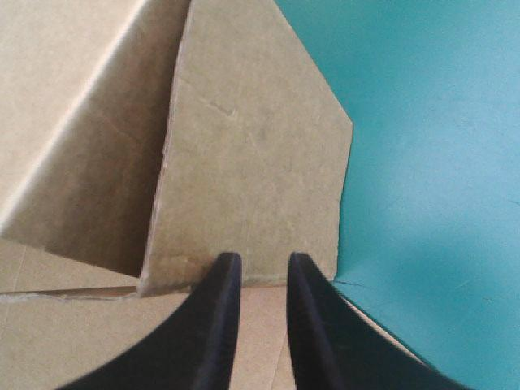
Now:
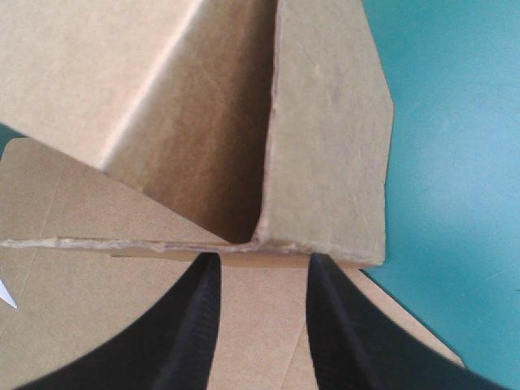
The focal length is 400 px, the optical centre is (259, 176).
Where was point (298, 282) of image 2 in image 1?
[274, 303]
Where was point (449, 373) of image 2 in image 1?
on the gripper
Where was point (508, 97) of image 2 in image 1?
[458, 110]
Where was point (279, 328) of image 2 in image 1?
[258, 352]
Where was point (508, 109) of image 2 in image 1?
[458, 122]
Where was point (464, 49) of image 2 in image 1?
[414, 67]
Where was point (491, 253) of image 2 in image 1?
[454, 262]
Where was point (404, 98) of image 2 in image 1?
[362, 117]
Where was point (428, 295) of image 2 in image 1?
[398, 308]
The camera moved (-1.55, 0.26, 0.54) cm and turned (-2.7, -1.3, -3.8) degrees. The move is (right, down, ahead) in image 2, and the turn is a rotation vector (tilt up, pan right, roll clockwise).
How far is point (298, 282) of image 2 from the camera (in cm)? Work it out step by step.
In image 1: (274, 303)
Lens distortion: small
With the camera's turn undone = (274, 303) rotated by (2.7, 1.3, 3.8) degrees = (275, 284)
Parallax in x = 275 - 298 = -23 px
Pixels from centre = 275 - 259 = 16 px
Depth = (focal length × move right - pixels from centre × move ahead) / parallax = (400 × (-1.55) - 16 × 0.54) / (-23) = (-620 - 8.64) / (-23) = -628.64 / (-23) = 27.3 cm
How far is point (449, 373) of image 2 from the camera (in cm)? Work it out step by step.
In image 1: it moves with the camera, so can't triangulate
Depth by eye ≈ 6.5 cm
